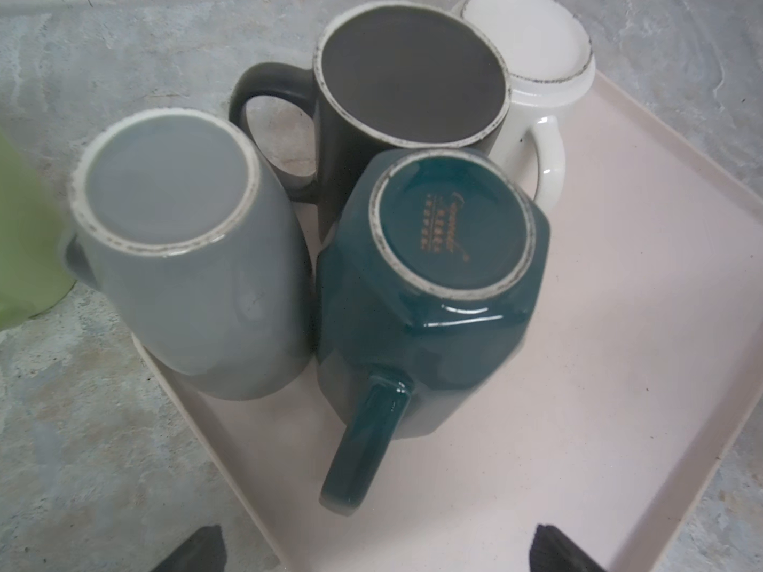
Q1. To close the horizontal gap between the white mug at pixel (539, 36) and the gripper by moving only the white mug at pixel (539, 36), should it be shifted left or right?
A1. left

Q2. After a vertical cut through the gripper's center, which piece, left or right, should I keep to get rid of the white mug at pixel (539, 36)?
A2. left

